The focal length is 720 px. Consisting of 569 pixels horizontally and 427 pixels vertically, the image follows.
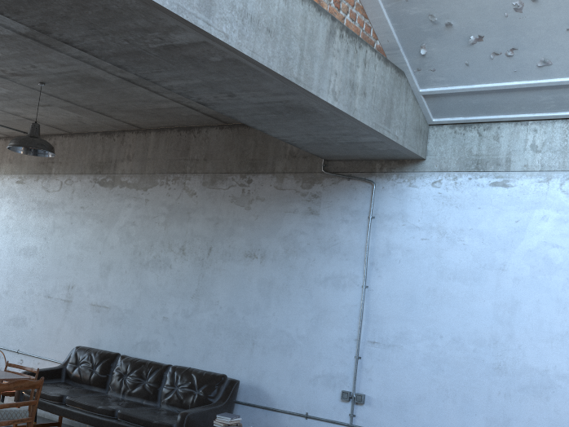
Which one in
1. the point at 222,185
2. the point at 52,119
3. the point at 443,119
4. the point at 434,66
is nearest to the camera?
the point at 434,66

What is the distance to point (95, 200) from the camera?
957 centimetres

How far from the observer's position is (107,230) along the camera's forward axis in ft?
30.7

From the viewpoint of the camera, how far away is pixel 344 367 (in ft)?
23.8

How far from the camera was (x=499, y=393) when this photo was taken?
21.2 feet

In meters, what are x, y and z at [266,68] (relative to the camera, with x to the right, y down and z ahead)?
(-0.12, -0.97, 4.84)

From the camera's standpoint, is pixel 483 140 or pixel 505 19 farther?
pixel 483 140

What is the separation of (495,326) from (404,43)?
2624 mm

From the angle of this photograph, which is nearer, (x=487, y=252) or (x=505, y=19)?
(x=505, y=19)

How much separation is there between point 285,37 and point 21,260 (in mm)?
6719

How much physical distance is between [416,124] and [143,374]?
4.09 metres

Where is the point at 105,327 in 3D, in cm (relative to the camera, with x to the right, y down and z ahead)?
(-228, 145, 910)

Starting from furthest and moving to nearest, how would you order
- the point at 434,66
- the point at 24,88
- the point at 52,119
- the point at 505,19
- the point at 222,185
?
the point at 52,119 → the point at 222,185 → the point at 24,88 → the point at 434,66 → the point at 505,19

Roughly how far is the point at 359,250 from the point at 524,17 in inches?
108

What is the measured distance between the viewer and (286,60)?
500 centimetres

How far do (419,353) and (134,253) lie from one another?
154 inches

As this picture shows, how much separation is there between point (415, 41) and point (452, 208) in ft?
5.31

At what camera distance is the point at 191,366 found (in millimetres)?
8278

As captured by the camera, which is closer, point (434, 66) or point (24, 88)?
point (434, 66)

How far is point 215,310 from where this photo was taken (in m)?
8.22

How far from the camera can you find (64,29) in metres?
4.46

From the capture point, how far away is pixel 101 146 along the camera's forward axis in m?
9.68

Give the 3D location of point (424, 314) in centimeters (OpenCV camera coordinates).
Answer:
(131, 96, 692)
